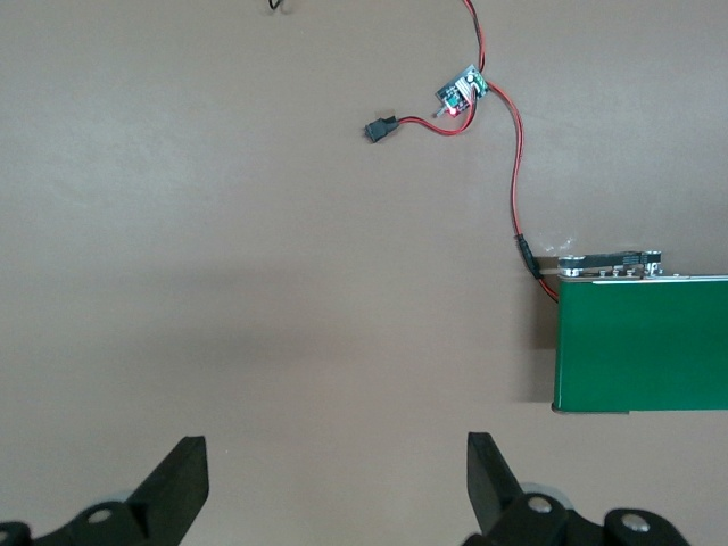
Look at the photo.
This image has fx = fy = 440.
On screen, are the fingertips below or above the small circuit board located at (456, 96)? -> Below.
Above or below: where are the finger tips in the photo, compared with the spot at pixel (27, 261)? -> Below.
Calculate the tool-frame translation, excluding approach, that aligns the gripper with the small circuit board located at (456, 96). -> 11.1 cm to the right; 23.9 cm up.
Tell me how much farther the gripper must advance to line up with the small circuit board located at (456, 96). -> Approximately 35.8 cm.
